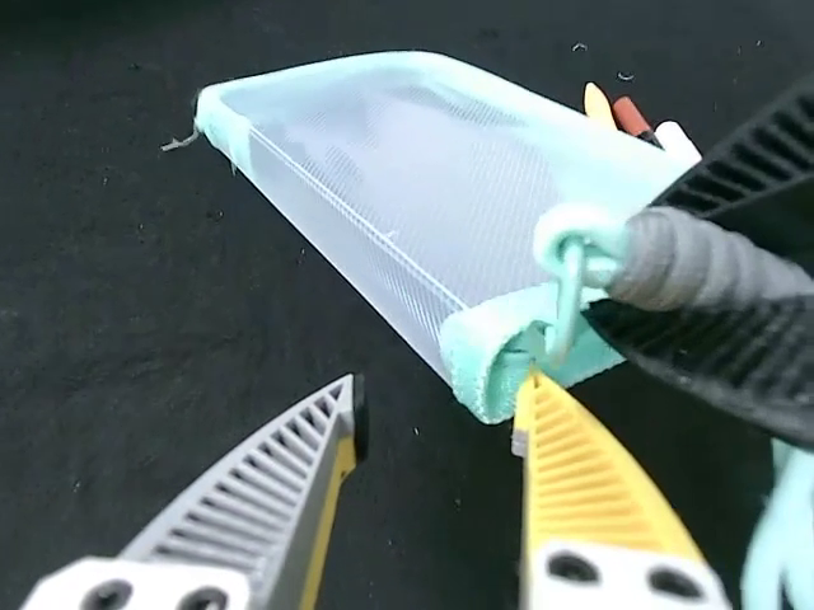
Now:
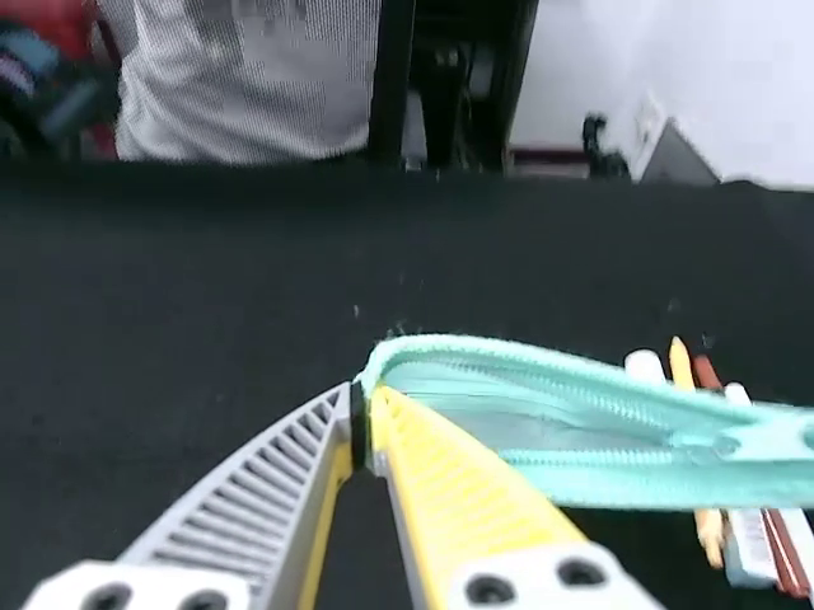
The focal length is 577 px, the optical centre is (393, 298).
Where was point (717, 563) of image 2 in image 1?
hidden
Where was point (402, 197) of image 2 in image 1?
[209, 18]
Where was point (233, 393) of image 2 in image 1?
[20, 319]
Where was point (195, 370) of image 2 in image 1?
out of view
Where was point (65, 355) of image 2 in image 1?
out of view
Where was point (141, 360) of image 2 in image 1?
out of view
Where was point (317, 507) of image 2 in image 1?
on the gripper
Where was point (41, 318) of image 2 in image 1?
out of view
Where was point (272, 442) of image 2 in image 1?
on the gripper
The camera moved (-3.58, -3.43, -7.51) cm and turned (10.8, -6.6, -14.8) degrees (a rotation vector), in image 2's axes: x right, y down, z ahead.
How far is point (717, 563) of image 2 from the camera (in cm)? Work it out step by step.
Same point in image 1: hidden, so can't triangulate
Estimated depth: about 27.6 cm
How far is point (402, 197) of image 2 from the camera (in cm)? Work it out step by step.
Same point in image 1: (209, 18)
Lens distortion: small
Without the rotation = (209, 18) rotated by (-10.8, 6.6, 14.8) degrees = (346, 121)
Shift in y = 121 - 197 = -76 px
Pixels from centre = 121 - 298 = -177 px
Depth = (focal length * move down - pixels from centre * move ahead) / shift = (577 * (-3.43) - (-177) * (-7.51)) / (-76) = (-1979.11 - 1329.27) / (-76) = -3308.38 / (-76) = 43.5 cm
